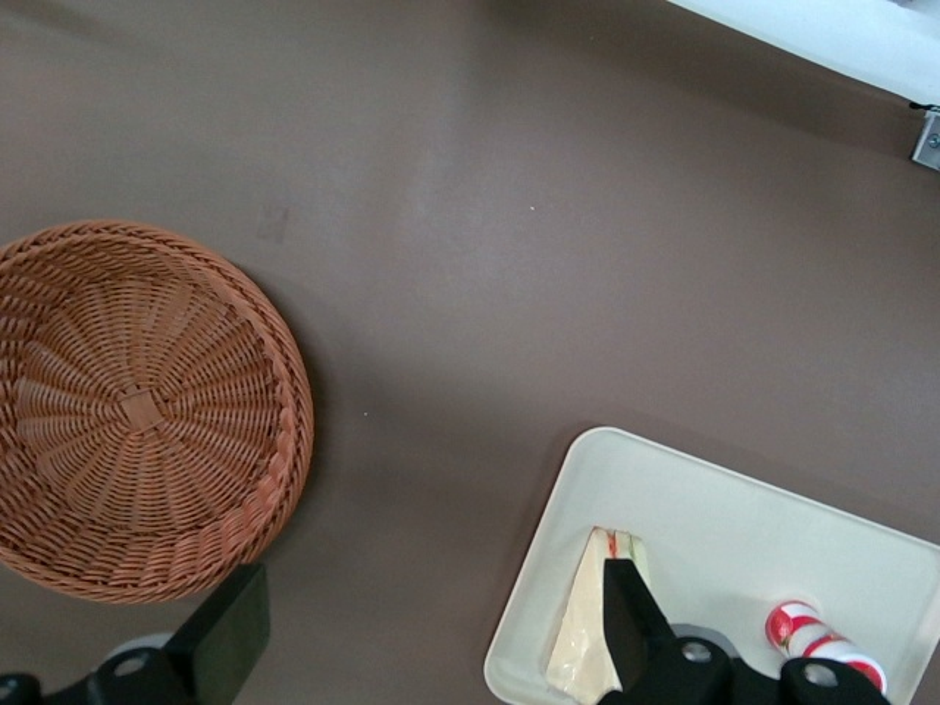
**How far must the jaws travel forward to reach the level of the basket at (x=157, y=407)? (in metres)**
Counting only the direction the gripper points, the basket at (x=157, y=407) is ahead of the jaw tips by 0.305 metres.

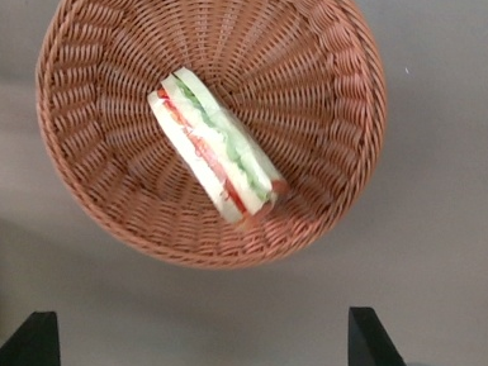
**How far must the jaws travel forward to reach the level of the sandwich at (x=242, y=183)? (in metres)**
Counting only the direction the gripper points, the sandwich at (x=242, y=183) is ahead of the jaw tips by 0.204 metres.

